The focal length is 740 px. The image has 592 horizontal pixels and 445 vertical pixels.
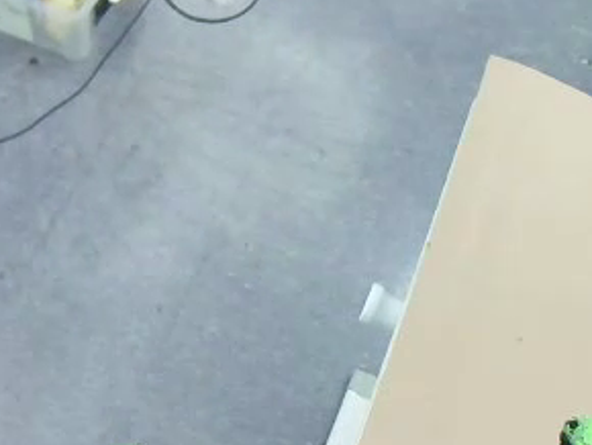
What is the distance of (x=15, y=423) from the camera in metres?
1.300

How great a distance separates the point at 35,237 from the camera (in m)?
1.475

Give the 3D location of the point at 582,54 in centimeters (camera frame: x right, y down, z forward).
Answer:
(78.5, -48.3, 191.2)

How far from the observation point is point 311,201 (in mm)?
1586

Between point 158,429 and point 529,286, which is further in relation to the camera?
point 158,429

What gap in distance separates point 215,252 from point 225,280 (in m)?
0.067

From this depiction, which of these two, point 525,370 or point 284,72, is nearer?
point 525,370

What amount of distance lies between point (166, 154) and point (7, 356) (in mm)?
547

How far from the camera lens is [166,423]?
1.330 m

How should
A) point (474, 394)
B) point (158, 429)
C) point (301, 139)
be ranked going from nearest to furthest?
point (474, 394) < point (158, 429) < point (301, 139)

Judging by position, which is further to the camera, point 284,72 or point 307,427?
point 284,72

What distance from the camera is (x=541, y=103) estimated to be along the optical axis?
0.553 metres

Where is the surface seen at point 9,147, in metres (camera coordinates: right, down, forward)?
(-0.641, -0.171, 1.564)

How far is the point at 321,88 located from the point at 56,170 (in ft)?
2.090

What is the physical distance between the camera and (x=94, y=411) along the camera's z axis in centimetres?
132.8

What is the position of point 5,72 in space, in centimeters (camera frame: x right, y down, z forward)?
(-69.8, -36.0, 165.4)

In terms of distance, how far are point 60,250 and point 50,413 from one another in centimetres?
33.6

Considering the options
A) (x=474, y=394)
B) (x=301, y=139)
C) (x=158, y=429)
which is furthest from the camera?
(x=301, y=139)

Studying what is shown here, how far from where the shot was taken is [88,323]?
1.405 meters

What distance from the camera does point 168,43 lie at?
5.721 ft

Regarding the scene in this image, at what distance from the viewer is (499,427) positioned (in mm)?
420

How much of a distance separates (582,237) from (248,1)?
149.5cm

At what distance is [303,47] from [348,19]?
0.161 metres
